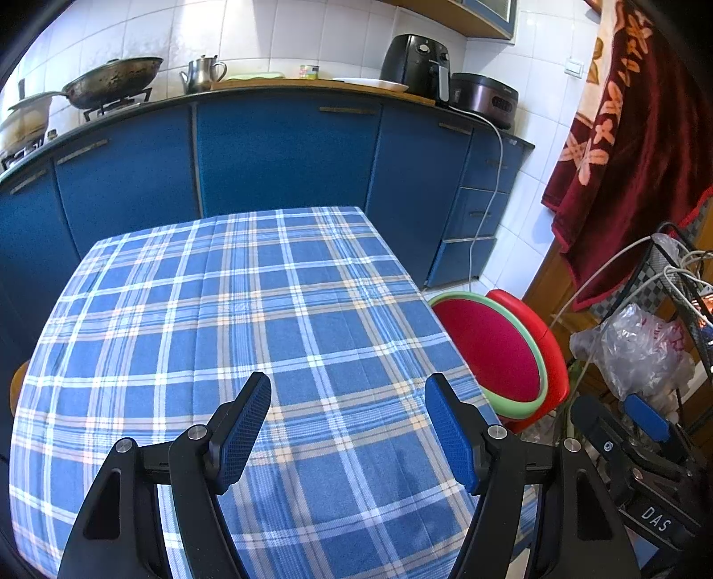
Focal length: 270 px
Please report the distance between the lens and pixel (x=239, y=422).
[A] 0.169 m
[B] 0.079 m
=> [B]
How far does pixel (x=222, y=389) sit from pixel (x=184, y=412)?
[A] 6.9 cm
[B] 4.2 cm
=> [B]
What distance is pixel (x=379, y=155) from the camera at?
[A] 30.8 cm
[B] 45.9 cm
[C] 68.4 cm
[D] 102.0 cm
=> [C]
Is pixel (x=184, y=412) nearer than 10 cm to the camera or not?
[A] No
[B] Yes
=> [A]
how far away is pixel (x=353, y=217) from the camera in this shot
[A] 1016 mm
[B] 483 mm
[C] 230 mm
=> [B]
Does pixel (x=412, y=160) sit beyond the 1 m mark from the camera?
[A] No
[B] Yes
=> [A]
